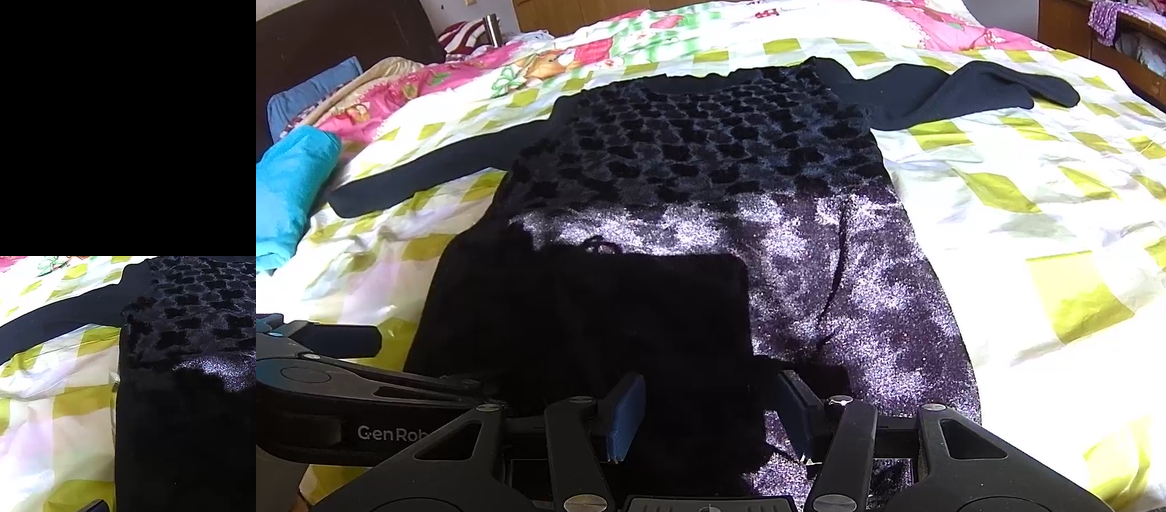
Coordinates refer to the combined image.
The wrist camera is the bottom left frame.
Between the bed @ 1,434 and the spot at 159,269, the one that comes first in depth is the bed @ 1,434.
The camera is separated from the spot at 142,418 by 20.9 cm.
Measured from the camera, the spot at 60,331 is 38.5 cm away.
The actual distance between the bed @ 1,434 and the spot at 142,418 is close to 13.1 cm.
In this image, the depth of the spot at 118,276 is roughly 51.2 cm.
